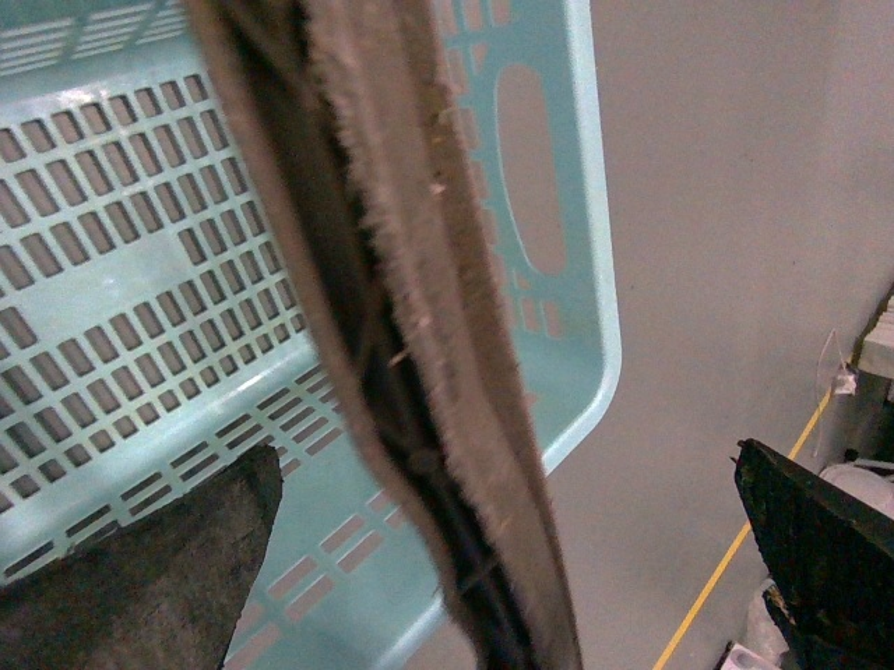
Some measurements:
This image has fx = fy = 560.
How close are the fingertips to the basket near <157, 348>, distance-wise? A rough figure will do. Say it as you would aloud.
eleven inches

